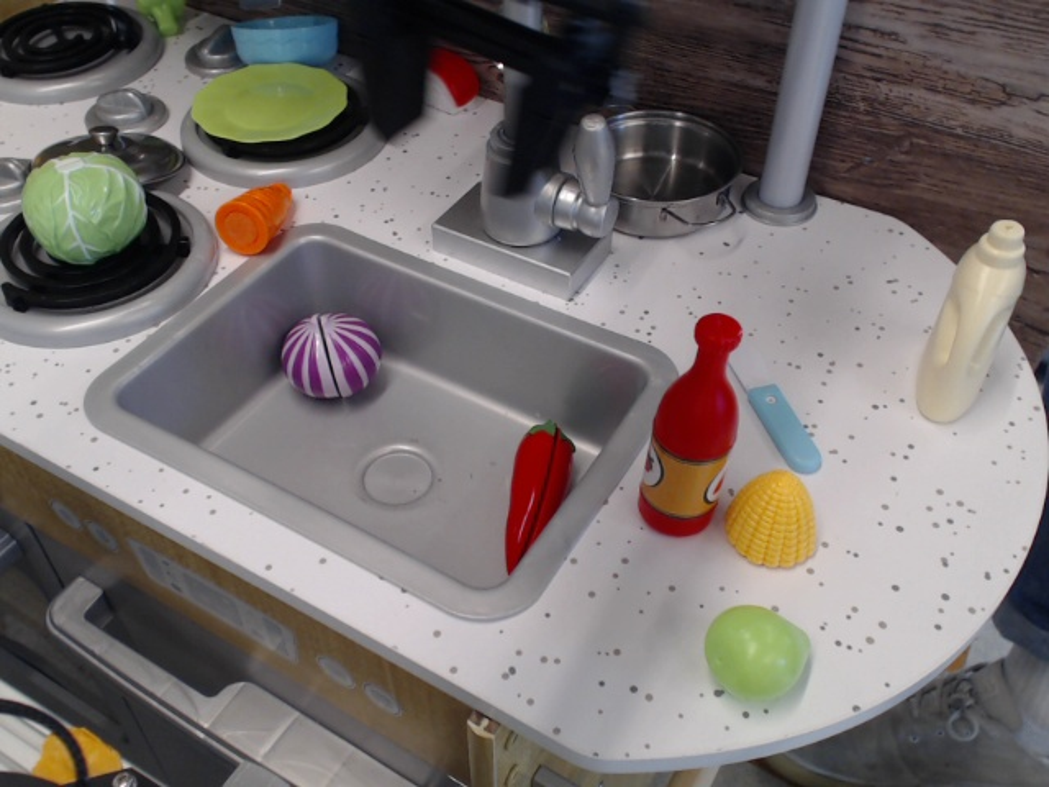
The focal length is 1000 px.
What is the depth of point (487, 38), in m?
0.300
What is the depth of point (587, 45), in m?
0.285
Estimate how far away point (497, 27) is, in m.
0.299
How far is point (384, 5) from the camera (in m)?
0.300
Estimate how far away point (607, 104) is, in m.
0.293
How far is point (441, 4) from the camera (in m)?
0.303
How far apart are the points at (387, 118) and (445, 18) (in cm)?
4.0
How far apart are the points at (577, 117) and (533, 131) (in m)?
0.024
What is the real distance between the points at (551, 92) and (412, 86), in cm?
6.5
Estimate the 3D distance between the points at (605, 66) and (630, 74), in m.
0.008
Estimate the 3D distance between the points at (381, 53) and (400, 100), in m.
0.022
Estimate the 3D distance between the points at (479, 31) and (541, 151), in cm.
4.0
